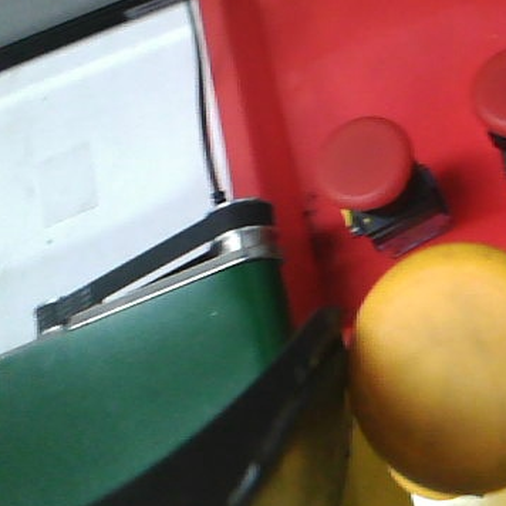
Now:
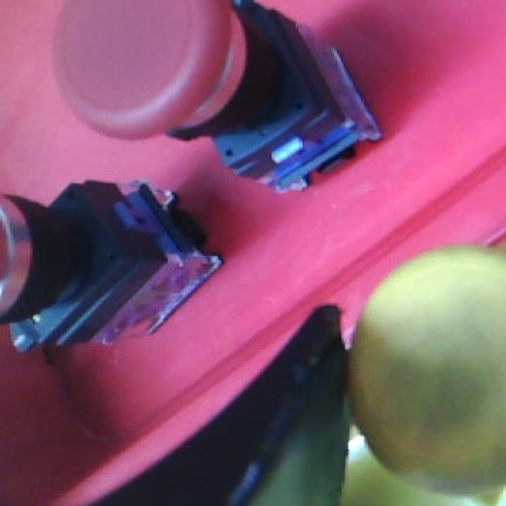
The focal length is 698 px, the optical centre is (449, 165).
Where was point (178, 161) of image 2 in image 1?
[435, 161]
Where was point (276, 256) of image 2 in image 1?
[486, 234]
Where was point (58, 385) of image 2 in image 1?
[321, 275]
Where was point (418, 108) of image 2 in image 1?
out of view
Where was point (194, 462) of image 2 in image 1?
on the gripper
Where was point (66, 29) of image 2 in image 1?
[480, 75]
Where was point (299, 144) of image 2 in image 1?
out of view
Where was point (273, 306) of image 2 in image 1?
hidden
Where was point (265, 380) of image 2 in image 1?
on the gripper
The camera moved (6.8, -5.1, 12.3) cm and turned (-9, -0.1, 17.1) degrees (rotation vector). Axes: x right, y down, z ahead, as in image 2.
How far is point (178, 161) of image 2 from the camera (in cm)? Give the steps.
Match in image 1: (435, 161)
Lens distortion: small
Corrected for the turn = (435, 161) rotated by (9, 0.1, -17.1) degrees = (419, 56)
Disparity in x = 419 − 178 = 241 px
Pixels from centre = 419 − 449 = -30 px
Depth = (focal length × move right − pixels from centre × move ahead) ÷ disparity = (698 × 6.8 − (-30) × 12.3) ÷ 241 = (4746.4 − (-369)) ÷ 241 = 5115.4 ÷ 241 = 21.2 cm
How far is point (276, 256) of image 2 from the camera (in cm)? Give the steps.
Match in image 1: (486, 234)
Lens distortion: small
Corrected for the turn = (486, 234) rotated by (9, 0.1, -17.1) degrees = (490, 112)
Disparity in x = 490 − 276 = 214 px
Pixels from centre = 490 − 449 = 41 px
Depth = (focal length × move right − pixels from centre × move ahead) ÷ disparity = (698 × 6.8 − 41 × 12.3) ÷ 214 = (4746.4 − 504.3) ÷ 214 = 4242.1 ÷ 214 = 19.8 cm
